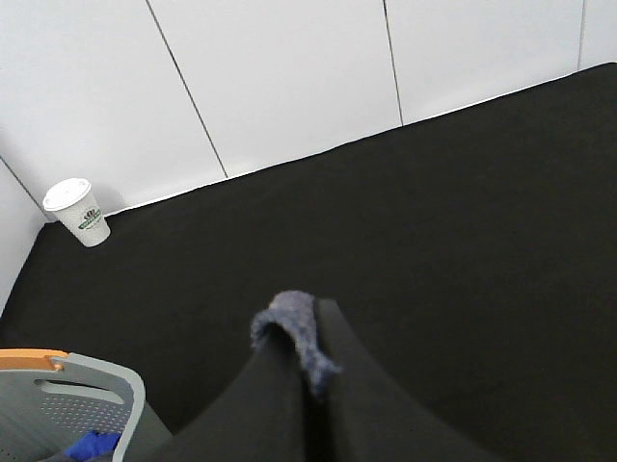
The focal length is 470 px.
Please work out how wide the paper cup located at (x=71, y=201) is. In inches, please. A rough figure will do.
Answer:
3
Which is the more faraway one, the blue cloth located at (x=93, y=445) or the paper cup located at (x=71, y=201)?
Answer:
paper cup
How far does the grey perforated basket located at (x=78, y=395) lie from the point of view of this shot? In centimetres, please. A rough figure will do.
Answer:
51
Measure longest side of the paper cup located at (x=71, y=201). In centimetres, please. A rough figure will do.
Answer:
14
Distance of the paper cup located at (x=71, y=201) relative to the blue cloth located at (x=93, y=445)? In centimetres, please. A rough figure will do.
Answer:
49
